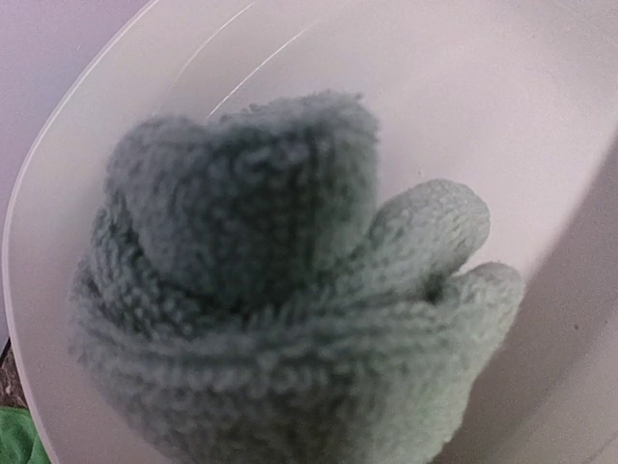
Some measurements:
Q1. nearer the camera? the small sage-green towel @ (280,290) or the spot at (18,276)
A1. small sage-green towel @ (280,290)

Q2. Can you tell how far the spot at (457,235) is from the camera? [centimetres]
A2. 7.3

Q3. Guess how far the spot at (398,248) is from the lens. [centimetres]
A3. 6.4

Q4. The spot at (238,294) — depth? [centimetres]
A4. 6.0

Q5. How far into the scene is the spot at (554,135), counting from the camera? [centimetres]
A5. 12.9

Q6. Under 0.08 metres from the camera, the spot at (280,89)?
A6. no

